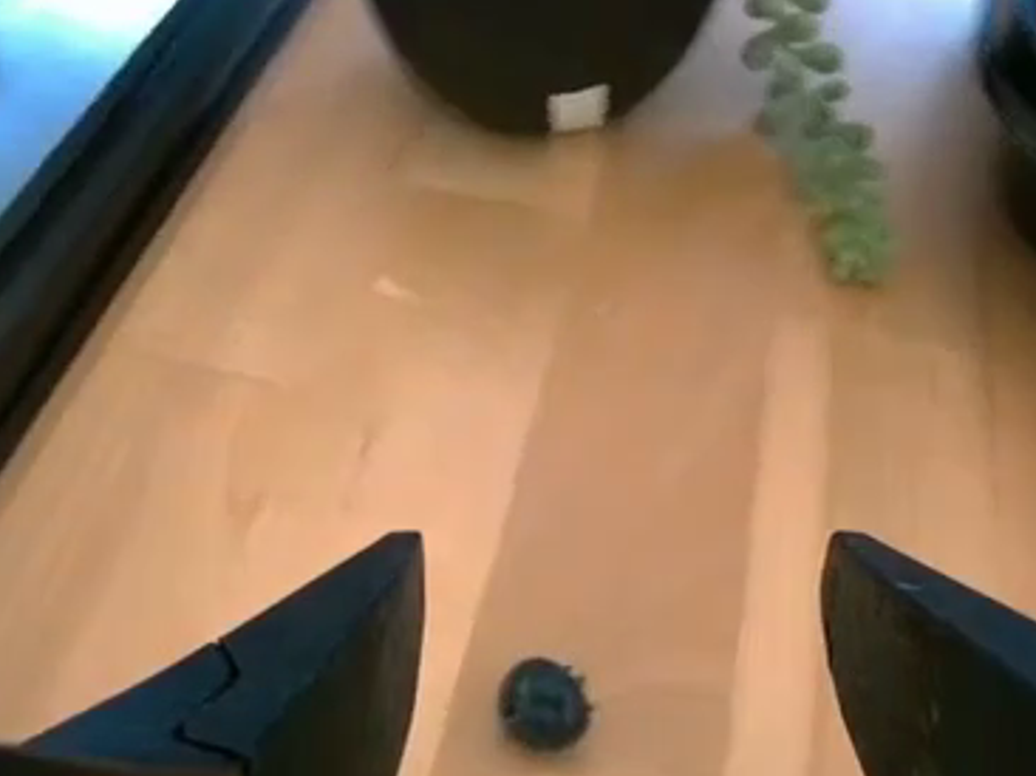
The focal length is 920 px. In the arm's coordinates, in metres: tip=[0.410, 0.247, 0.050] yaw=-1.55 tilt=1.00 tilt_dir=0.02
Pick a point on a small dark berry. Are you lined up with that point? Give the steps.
Small dark berry: at (539, 706)
Going straight down, the gripper lands at: (606, 728)
Gap right in the picture: about -0.011 m
Gap up in the picture: about 0.002 m
Picture right, in the arm's axes = (cos(yaw), sin(yaw)) = (cos(-1.55), sin(-1.55)) = (0.021, -1.000)
Picture up, in the arm's axes = (-sin(yaw), cos(yaw)) = (1.000, 0.021)
Move = gap right * picture right + gap up * picture up = -0.011 * (0.021, -1.000) + 0.002 * (1.000, 0.021) = (0.002, 0.011) m
New position = tip + move = (0.410, 0.247) + (0.002, 0.011) = (0.412, 0.258) m
Distance to move = sqrt(0.002^2 + 0.011^2) = 0.011 m
Lined up (within 0.02 m)? 0.011 < 0.02, so yes
